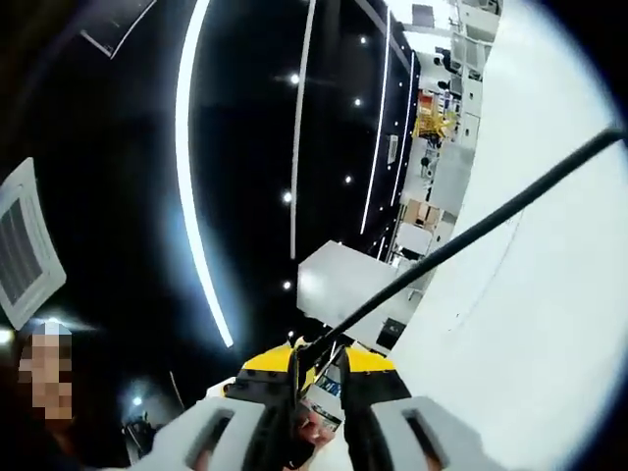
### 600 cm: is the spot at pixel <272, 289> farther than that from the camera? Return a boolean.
False

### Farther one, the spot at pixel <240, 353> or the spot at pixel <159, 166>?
The spot at pixel <240, 353> is further.

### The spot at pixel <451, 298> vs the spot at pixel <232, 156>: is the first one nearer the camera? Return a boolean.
True

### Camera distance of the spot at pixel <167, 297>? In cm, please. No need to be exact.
Maybe 204 cm.

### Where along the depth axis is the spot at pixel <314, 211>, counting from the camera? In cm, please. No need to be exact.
It's 370 cm away.

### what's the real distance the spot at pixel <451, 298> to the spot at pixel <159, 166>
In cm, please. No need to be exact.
I'd say 236 cm.

